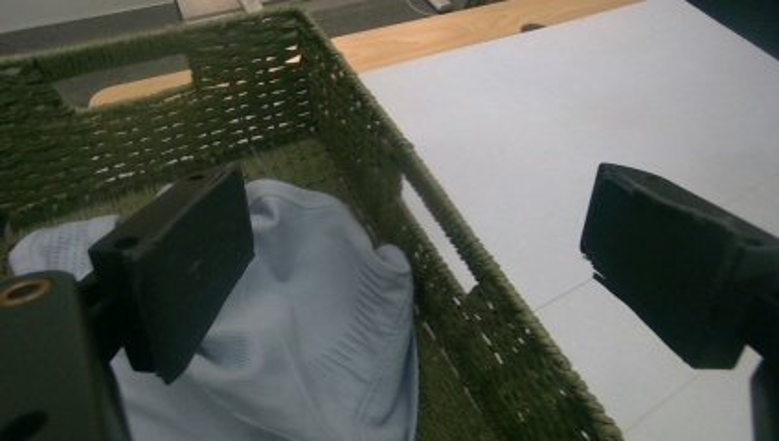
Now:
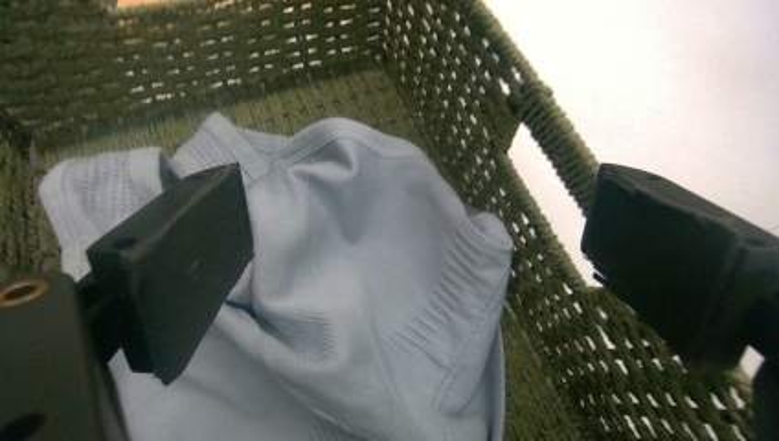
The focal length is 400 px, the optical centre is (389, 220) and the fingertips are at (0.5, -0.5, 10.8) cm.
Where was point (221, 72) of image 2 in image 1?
[175, 151]
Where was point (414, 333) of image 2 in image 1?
[339, 355]
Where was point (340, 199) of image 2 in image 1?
[267, 244]
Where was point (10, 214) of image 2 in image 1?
out of view
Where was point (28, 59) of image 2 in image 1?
[7, 153]
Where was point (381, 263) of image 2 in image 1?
[308, 297]
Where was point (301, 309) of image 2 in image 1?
[226, 332]
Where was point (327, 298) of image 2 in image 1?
[251, 323]
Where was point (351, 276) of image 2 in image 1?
[278, 307]
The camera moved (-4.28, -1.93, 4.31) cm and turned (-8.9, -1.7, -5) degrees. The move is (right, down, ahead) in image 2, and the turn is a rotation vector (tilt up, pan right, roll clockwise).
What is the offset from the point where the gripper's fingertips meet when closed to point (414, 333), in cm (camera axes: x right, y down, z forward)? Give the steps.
In image 1: (339, 355)
Lens distortion: small
Corrected for the turn = (339, 355) rotated by (8.9, 1.7, 5) degrees = (344, 284)
Disparity in x = 344 - 414 = -70 px
Pixels from centre = 344 - 389 = -45 px
Depth = (focal length * move right - pixels from centre * move ahead) / disparity = (400 * (-4.28) - (-45) * 4.31) / (-70) = (-1712 - (-193.95)) / (-70) = -1518.05 / (-70) = 21.7 cm
Right of the camera = (x - centre x) * depth / focal length = (414 - 389) * 21.7 / 400 = 1.4 cm
Down from the camera = (y - centre y) * depth / focal length = (333 - 220) * 21.7 / 400 = 6.1 cm
From the fingertips = (right, down, depth) - fingertips = (1.4, 6.1, 21.7) - (0.5, -0.5, 10.8) = (0.9, 6.6, 10.9) cm
Would the fingertips close on that exact spot? no
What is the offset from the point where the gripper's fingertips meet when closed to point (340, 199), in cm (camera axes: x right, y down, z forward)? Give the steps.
In image 1: (267, 244)
Lens distortion: small
Corrected for the turn = (267, 244) rotated by (8.9, 1.7, 5) degrees = (280, 172)
Disparity in x = 280 - 340 = -60 px
Pixels from centre = 280 - 389 = -109 px
Depth = (focal length * move right - pixels from centre * move ahead) / disparity = (400 * (-4.28) - (-109) * 4.31) / (-60) = (-1712 - (-469.79)) / (-60) = -1242.21 / (-60) = 20.7 cm
Right of the camera = (x - centre x) * depth / focal length = (340 - 389) * 20.7 / 400 = -2.5 cm
Down from the camera = (y - centre y) * depth / focal length = (199 - 220) * 20.7 / 400 = -1.1 cm
From the fingertips = (right, down, depth) - fingertips = (-2.5, -1.1, 20.7) - (0.5, -0.5, 10.8) = (-3.0, -0.6, 9.9) cm
Would the fingertips close on that exact spot? no
